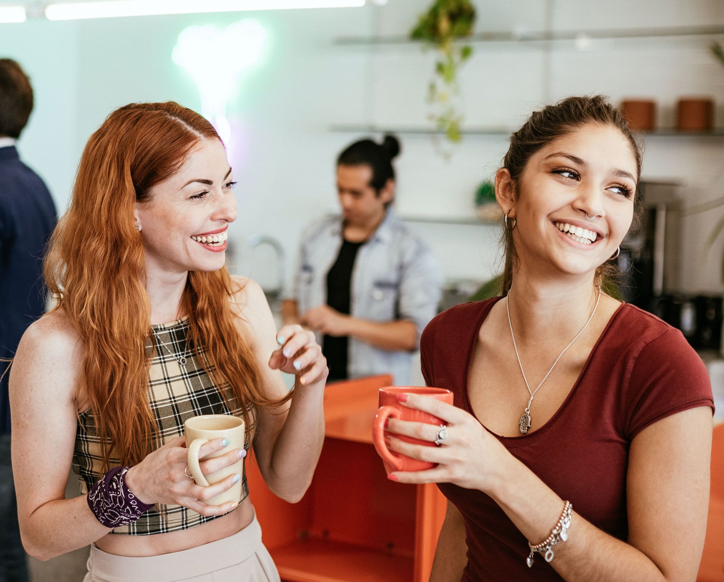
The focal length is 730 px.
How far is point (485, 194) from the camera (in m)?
4.367
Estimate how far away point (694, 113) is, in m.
3.912
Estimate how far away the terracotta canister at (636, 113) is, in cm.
396.1
